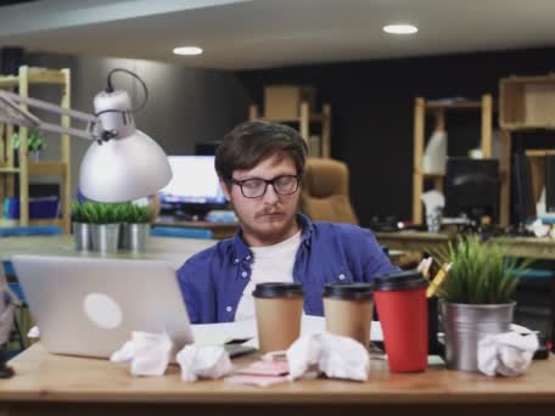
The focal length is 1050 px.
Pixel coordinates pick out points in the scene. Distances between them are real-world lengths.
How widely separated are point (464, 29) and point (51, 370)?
662 cm

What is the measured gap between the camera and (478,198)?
699 cm

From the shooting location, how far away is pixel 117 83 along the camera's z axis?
10.5 m

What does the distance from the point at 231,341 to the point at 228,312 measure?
1.22ft

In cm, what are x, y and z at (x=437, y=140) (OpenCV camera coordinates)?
(147, -62, 961)

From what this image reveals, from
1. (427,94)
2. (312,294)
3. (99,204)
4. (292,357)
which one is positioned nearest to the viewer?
(292,357)

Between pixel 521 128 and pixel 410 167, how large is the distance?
1.49 m

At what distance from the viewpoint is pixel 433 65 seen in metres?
10.1

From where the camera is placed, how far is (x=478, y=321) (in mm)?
1878

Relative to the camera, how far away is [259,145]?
2569mm

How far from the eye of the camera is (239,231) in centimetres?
273

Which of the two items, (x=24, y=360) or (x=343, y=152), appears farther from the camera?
(x=343, y=152)

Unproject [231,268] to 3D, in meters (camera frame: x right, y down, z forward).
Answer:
(-0.11, 0.15, 2.62)

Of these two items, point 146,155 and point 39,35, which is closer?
point 146,155

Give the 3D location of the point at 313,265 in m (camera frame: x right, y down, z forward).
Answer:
(0.09, 0.15, 2.63)

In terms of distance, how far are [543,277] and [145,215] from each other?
154 inches

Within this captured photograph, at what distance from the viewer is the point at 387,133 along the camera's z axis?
10.5 metres

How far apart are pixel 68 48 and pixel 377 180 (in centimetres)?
334

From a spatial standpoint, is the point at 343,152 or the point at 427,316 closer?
the point at 427,316

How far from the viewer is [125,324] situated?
6.34 ft

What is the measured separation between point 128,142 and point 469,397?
2.64ft

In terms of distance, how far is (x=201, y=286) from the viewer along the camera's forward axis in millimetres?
2626

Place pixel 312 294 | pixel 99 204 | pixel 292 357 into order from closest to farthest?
pixel 292 357 < pixel 312 294 < pixel 99 204
